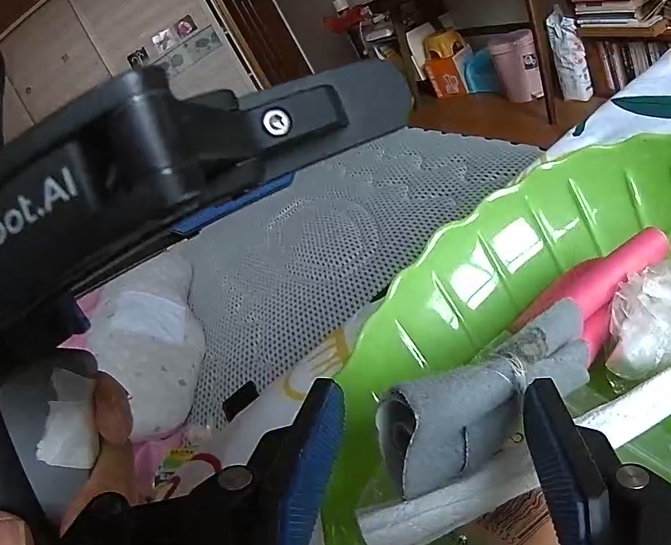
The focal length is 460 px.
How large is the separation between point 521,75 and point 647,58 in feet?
2.11

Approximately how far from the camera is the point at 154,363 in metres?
0.87

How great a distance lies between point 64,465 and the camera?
0.10m

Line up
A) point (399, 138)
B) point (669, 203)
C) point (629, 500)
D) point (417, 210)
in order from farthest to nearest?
point (399, 138)
point (417, 210)
point (669, 203)
point (629, 500)

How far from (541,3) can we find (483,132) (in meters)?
0.67

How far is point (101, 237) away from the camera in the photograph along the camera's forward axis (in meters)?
0.06

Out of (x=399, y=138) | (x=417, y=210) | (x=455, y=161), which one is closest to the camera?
(x=417, y=210)

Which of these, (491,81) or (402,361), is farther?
(491,81)

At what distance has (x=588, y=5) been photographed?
4.630ft

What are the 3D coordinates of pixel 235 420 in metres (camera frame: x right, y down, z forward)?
(-0.066, 0.092, 0.279)

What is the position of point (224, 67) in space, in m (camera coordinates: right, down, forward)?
(-0.824, -1.394, 2.932)

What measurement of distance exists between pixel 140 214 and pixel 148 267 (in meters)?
1.27

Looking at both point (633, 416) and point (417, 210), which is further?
point (417, 210)

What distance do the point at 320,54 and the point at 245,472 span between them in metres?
4.68

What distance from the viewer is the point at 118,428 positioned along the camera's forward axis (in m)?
0.11

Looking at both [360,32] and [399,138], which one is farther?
[360,32]

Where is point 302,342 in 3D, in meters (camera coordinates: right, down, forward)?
(-0.063, 0.127, 0.848)

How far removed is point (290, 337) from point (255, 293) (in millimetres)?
238

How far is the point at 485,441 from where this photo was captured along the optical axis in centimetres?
11.0

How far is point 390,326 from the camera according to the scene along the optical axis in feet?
0.66

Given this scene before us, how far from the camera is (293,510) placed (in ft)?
0.26

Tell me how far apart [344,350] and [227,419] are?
0.60 metres

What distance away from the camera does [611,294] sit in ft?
0.49
